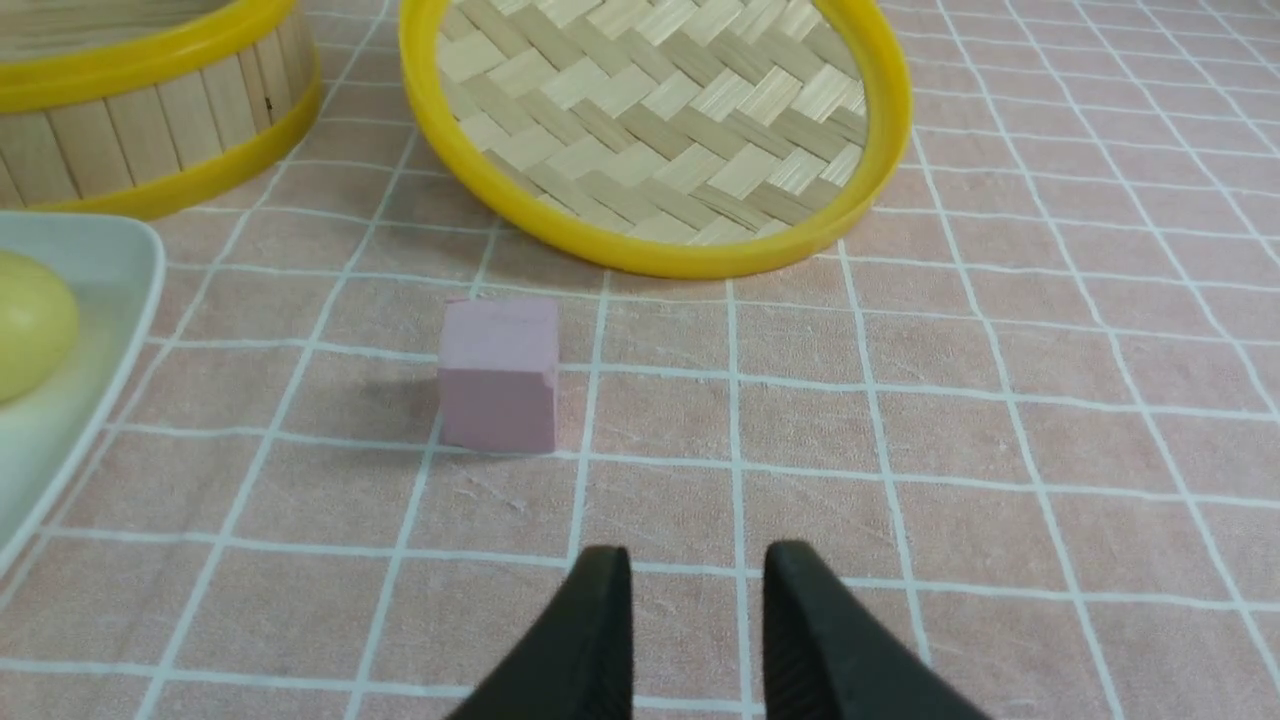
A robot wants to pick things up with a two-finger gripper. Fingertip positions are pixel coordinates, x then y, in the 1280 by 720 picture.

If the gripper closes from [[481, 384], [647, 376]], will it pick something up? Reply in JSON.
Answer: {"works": false, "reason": "finger_hits_object"}

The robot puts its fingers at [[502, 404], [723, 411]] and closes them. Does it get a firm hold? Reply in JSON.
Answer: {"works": false, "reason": "finger_hits_object"}

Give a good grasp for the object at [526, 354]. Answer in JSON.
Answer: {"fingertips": [[415, 393], [593, 397]]}

